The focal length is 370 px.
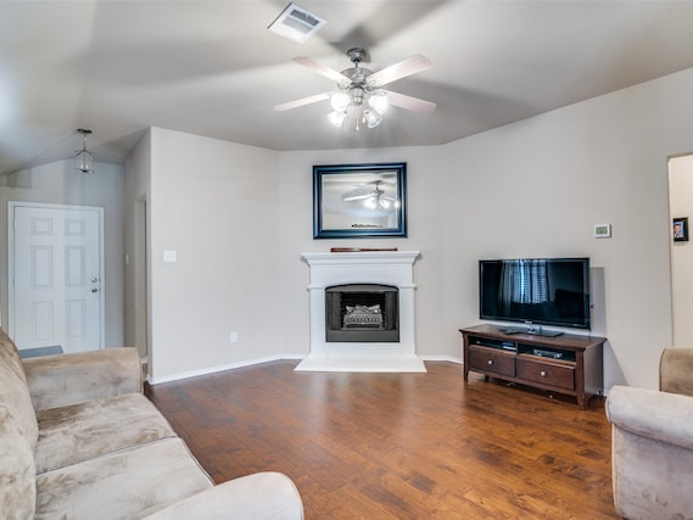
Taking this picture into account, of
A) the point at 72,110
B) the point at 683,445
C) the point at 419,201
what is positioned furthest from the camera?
the point at 419,201

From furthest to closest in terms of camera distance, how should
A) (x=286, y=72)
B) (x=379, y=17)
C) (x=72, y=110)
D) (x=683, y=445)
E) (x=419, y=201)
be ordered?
(x=419, y=201) > (x=72, y=110) > (x=286, y=72) > (x=379, y=17) > (x=683, y=445)

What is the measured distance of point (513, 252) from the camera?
12.2ft

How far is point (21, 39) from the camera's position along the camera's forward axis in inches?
85.8

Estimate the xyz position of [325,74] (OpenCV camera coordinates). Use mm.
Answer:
(-123, -1123, 2261)

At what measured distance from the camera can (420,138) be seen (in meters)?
4.14

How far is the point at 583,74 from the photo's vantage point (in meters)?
2.70

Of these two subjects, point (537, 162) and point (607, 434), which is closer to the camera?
point (607, 434)

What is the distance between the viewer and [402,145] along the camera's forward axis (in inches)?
173

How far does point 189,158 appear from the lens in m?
3.98

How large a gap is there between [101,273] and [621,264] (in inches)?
232

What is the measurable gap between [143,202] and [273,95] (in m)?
2.36

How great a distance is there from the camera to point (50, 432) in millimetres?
1643

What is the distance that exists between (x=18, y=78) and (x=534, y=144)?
4.16m

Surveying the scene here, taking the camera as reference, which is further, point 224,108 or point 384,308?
point 384,308

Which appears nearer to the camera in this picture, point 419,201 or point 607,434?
point 607,434

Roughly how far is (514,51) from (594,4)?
1.65 ft

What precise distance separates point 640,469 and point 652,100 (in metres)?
2.76

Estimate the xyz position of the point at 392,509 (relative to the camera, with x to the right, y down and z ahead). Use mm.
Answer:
(220, 1176, 1743)

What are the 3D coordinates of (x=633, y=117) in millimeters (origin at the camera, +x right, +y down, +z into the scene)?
(2318, -1148, 2906)

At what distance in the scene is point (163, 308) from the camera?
12.5 feet

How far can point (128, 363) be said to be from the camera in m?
2.20

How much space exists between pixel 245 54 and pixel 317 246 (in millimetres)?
2446
